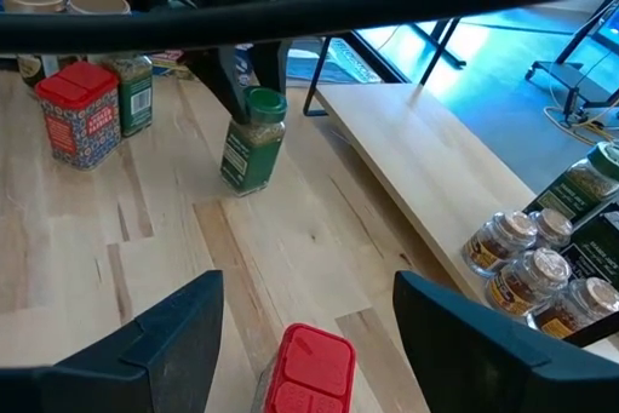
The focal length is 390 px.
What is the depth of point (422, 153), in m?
0.482
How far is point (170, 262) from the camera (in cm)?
35.3
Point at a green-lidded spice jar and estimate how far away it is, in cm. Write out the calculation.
Location: (594, 179)
Edge pixels: (569, 168), (597, 205)
Size in pixels = √((597 − 569)² + (205 − 168)²) = 46 px
Actual size ≈ 4.2 cm
Distance from the camera = focal length × actual size / size in pixels = 390 × 4.2 / 46 = 35.6 cm
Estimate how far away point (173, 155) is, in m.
0.444
